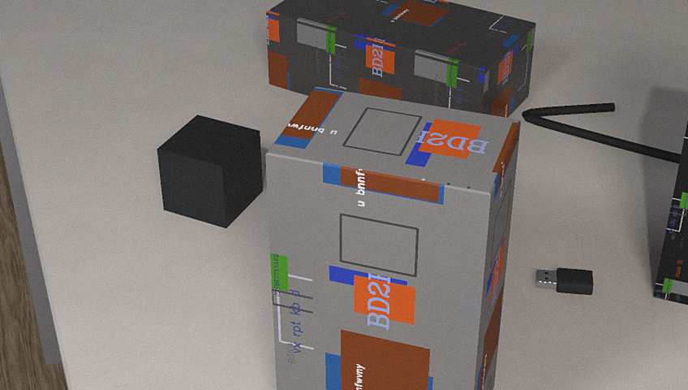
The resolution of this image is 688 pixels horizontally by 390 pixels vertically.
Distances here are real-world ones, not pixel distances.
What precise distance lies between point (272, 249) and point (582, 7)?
0.577 meters

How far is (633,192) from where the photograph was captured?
75.7 cm

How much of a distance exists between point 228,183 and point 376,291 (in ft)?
0.741

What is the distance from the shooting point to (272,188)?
49.6 centimetres

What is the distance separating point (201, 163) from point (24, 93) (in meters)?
0.240

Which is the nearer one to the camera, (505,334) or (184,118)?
(505,334)

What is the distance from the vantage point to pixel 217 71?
90.1 centimetres

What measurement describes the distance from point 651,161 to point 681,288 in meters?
0.157

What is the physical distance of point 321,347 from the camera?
1.767 ft

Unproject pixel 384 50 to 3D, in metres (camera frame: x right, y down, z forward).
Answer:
(0.029, -0.103, 0.806)

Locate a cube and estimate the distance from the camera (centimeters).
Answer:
(210, 171), 70.3 centimeters

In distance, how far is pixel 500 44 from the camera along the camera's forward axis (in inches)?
31.55

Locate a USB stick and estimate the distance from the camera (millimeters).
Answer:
(566, 280), 666 millimeters

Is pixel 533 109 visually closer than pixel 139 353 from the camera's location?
No

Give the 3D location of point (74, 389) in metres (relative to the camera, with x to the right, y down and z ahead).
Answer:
(-0.145, 0.104, 0.603)

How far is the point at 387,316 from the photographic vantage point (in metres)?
0.514

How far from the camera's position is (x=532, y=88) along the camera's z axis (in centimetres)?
87.7

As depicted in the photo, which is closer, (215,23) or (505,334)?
(505,334)

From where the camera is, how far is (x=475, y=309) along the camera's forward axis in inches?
19.51
